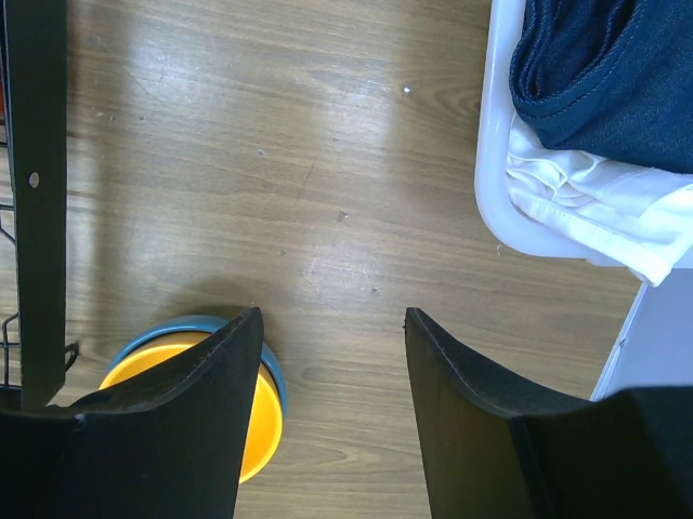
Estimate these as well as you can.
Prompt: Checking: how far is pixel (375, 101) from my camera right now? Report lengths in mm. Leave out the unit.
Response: 270

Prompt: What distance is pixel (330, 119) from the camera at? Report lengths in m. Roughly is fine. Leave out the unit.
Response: 0.27

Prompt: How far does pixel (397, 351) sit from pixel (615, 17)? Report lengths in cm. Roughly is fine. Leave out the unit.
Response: 25

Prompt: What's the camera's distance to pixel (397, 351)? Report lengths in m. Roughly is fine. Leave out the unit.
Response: 0.33

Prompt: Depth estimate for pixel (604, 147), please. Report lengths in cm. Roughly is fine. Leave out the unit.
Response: 19

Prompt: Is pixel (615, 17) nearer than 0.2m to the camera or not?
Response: yes

